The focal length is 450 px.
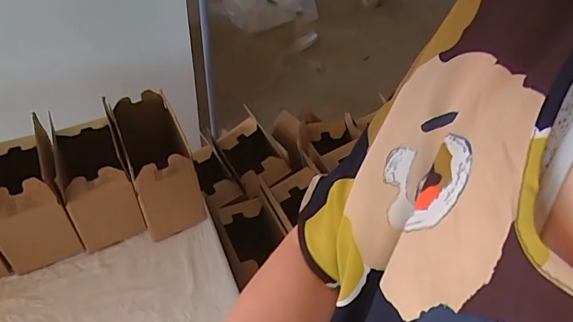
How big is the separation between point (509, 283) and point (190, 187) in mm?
642

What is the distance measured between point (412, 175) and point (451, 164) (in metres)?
0.04

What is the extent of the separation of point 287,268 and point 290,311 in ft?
0.11

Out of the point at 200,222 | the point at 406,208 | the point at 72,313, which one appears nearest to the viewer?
the point at 406,208

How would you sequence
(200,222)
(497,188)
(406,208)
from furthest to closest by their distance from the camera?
(200,222) → (406,208) → (497,188)

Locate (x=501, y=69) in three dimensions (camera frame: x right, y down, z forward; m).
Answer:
(0.105, -0.045, 0.221)

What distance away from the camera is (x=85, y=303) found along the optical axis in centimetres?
72.1

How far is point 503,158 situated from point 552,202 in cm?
2.8

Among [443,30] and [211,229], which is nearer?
[443,30]

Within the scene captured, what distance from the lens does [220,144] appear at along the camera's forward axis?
1.17 metres

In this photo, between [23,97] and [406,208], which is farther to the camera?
[23,97]

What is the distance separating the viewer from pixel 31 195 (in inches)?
27.37

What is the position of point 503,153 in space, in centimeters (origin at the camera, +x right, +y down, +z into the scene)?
(9.9, -0.4, 20.5)

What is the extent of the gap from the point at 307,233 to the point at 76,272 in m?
0.56

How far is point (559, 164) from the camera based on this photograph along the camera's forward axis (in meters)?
0.19

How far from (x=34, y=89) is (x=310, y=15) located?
176.9 centimetres

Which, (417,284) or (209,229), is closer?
(417,284)

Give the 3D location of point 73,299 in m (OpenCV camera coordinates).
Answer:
(-0.344, 0.225, 0.729)

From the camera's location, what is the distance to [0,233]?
0.70 metres

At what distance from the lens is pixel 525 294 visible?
0.18 meters

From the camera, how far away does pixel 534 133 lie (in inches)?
7.59

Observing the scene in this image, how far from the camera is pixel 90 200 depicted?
28.75 inches

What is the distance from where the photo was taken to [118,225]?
0.79 metres
